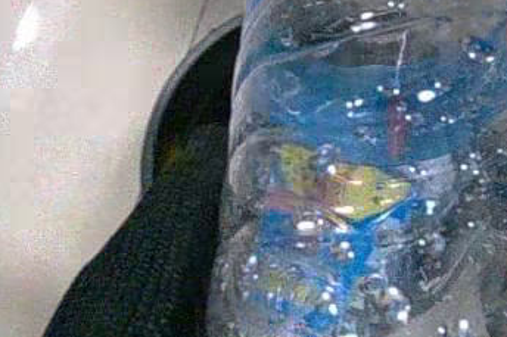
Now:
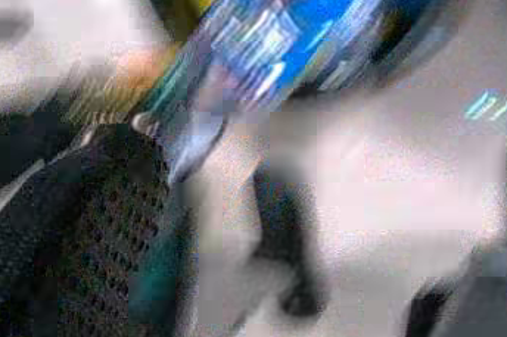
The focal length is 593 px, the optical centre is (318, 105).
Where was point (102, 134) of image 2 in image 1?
on the gripper
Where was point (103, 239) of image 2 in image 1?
on the gripper
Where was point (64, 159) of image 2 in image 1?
on the gripper
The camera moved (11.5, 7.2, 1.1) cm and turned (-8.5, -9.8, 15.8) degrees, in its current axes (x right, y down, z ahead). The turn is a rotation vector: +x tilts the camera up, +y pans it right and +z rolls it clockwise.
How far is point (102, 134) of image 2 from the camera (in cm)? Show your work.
Match in image 1: it moves with the camera, so can't triangulate
Depth ≈ 9.3 cm
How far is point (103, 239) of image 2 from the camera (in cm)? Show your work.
Match in image 1: it moves with the camera, so can't triangulate
Depth ≈ 7.8 cm
